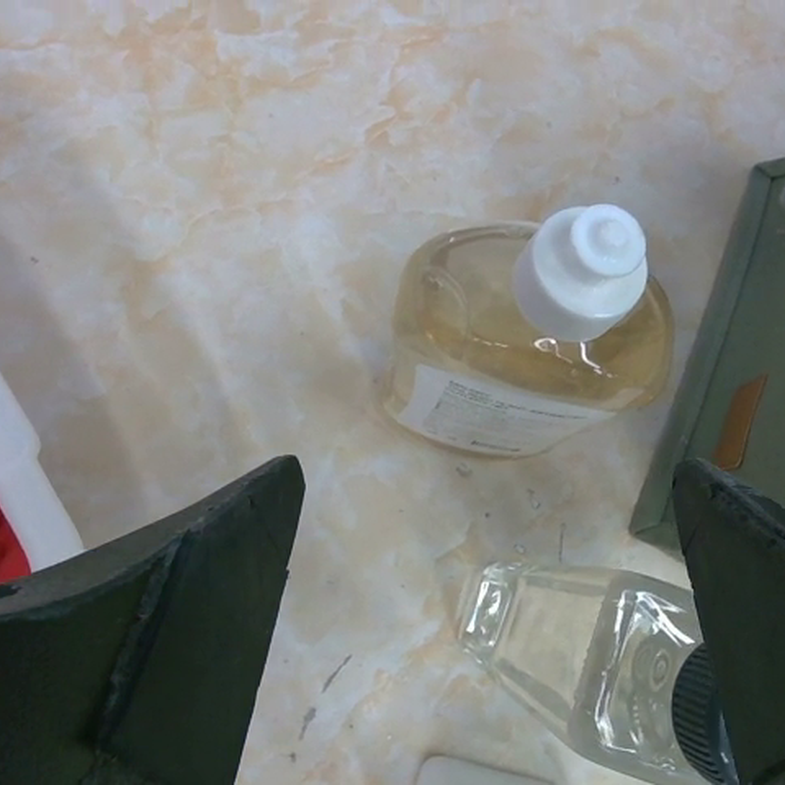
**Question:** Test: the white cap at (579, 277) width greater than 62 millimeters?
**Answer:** No.

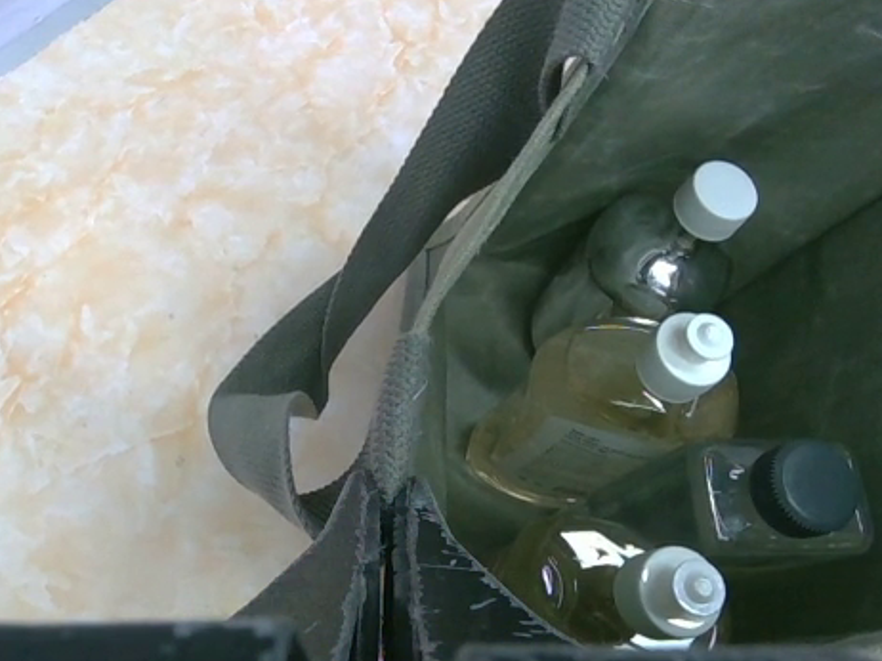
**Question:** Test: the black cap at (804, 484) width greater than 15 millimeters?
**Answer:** Yes.

